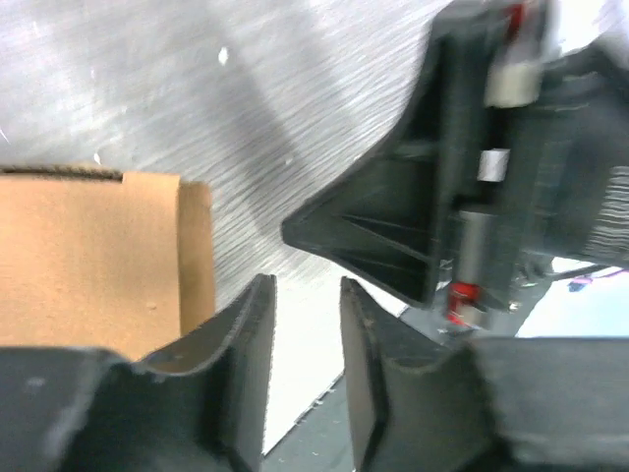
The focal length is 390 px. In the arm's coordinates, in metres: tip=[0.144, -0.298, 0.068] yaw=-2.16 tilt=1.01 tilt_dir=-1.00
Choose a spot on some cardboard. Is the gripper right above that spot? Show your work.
Cardboard: at (108, 265)
Where the gripper would land: (243, 274)
Offset right in the picture ≈ -0.065 m
Offset up in the picture ≈ 0.008 m
Picture right, in the arm's axes = (cos(yaw), sin(yaw)) = (cos(-2.16), sin(-2.16)) = (-0.556, -0.831)
Picture up, in the arm's axes = (-sin(yaw), cos(yaw)) = (0.831, -0.556)
Move = offset right * picture right + offset up * picture up = -0.065 * (-0.556, -0.831) + 0.008 * (0.831, -0.556) = (0.043, 0.050) m
Target = tip + move = (0.144, -0.298) + (0.043, 0.050) = (0.187, -0.248) m
Length of the move = sqrt(0.043^2 + 0.050^2) = 0.066 m
Lined up (within 0.02 m)? 0.066 >= 0.02, so no
